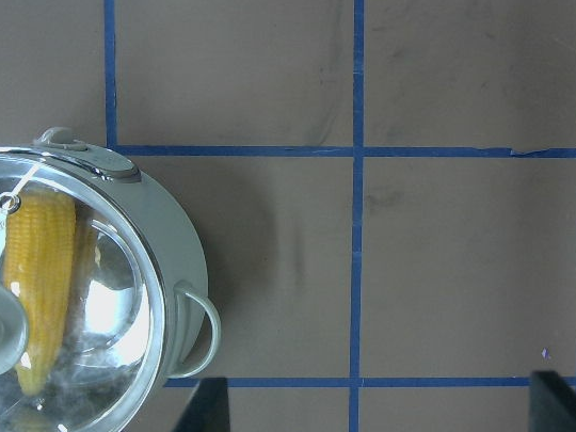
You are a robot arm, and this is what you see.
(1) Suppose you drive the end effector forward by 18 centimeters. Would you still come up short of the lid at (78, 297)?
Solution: yes
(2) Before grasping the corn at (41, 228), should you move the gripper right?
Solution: no
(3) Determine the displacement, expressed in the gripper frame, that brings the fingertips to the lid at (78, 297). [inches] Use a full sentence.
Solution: The TCP reaches the lid at (78, 297) after a tool-frame translation of 9.4 inches left, 1.9 inches down and 10.4 inches forward.
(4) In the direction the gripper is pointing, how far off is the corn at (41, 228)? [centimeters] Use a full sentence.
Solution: Projected onto the approach axis, the distance from the fingertips to the corn at (41, 228) comes to 24.0 centimeters.
